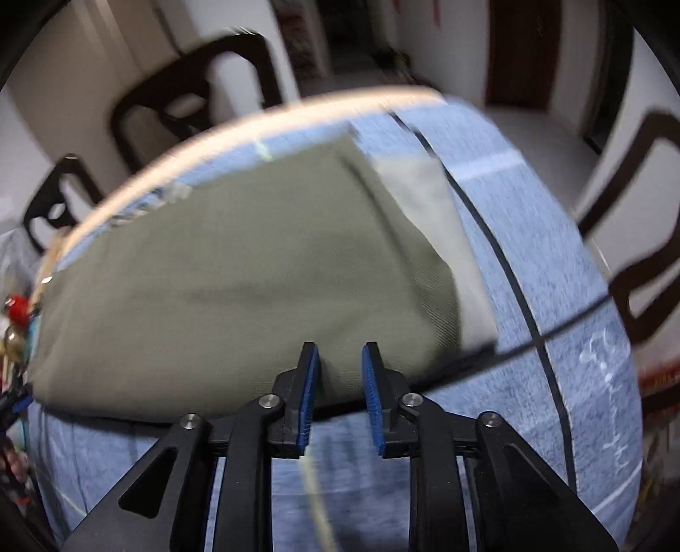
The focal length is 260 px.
**Which is closer: pixel column 546, row 175, pixel column 375, row 474?**
The closer one is pixel column 375, row 474.

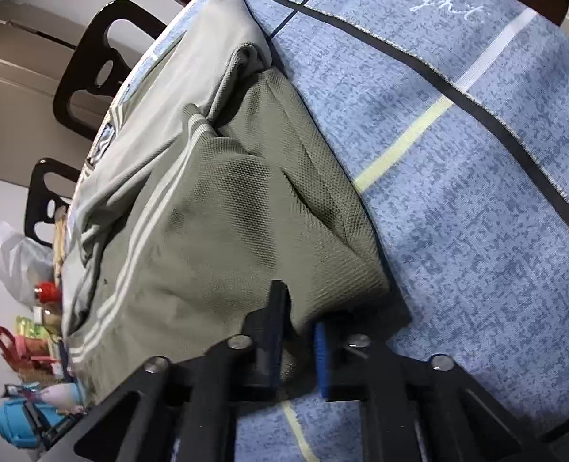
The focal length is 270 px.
**Which is closer: pixel column 434, row 21, pixel column 183, row 261?**
The closer one is pixel column 434, row 21.

